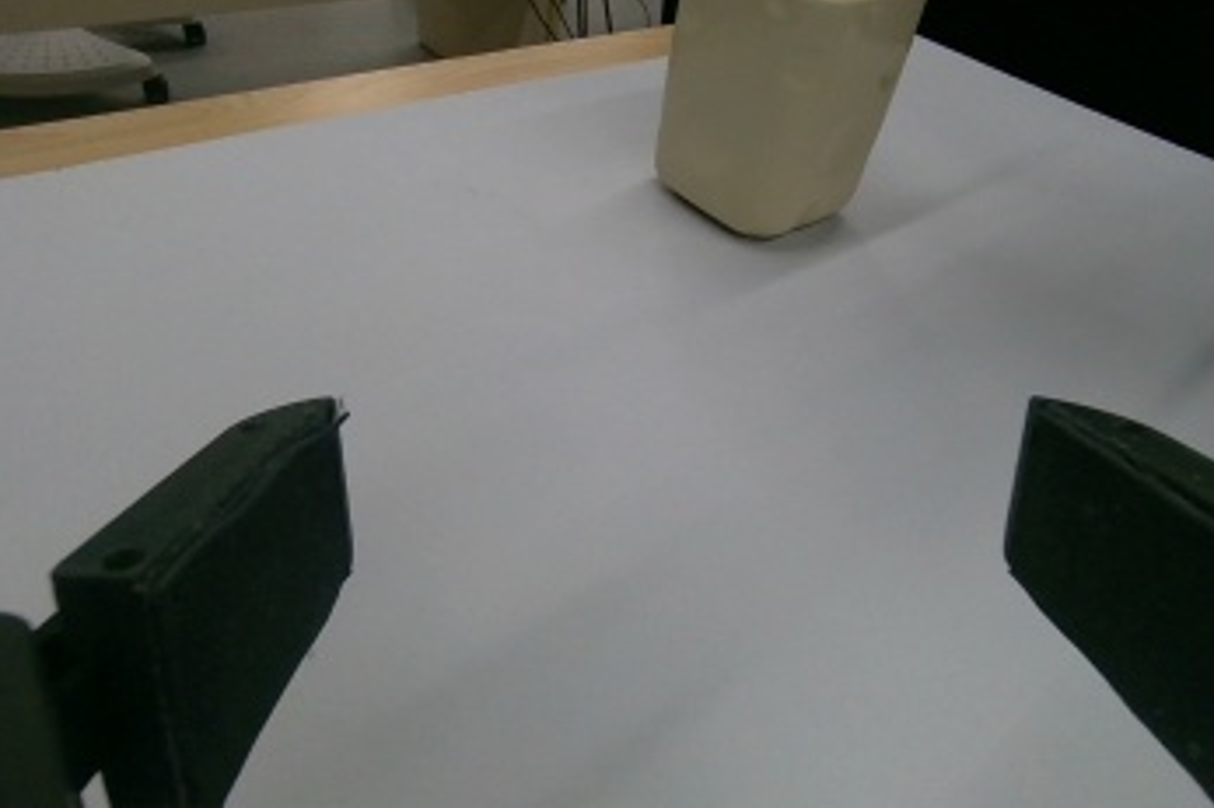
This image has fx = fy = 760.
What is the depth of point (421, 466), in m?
0.233
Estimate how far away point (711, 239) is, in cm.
34.9
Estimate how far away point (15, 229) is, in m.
0.297
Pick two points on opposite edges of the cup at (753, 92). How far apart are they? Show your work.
Actual size ≈ 9.6 cm
Edges: (668, 81), (886, 111)
Apparent size = √((886 - 668)² + (111 - 81)²) = 220 px
